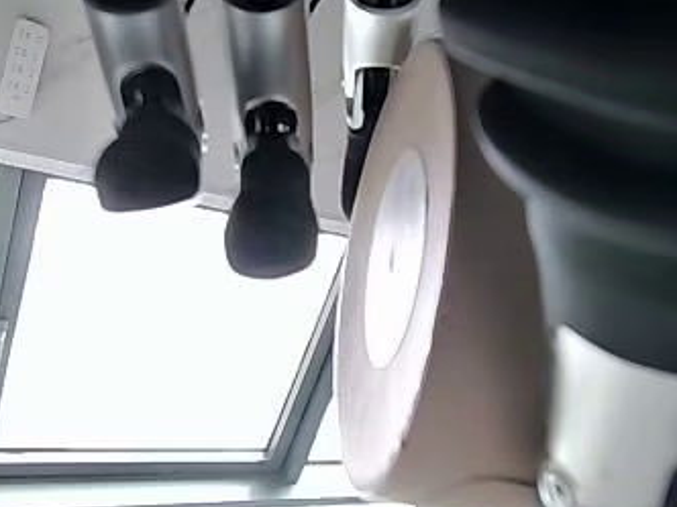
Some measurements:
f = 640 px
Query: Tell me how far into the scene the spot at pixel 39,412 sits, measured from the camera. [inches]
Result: 91.4 in from the camera.
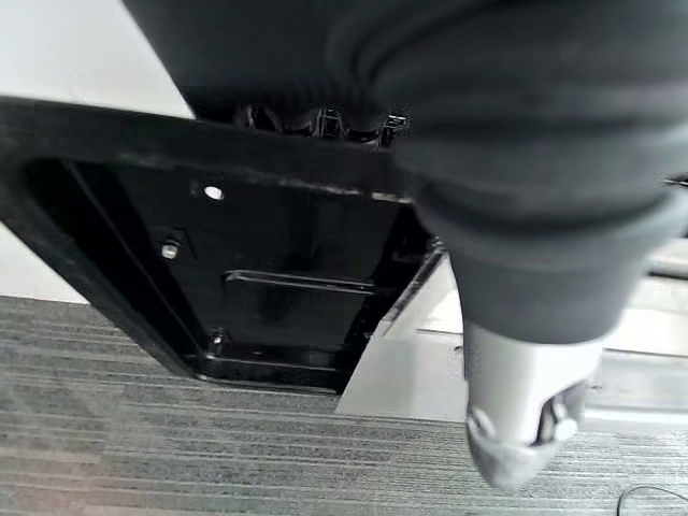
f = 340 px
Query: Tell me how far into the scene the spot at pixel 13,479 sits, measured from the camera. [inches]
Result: 19.1 in from the camera.
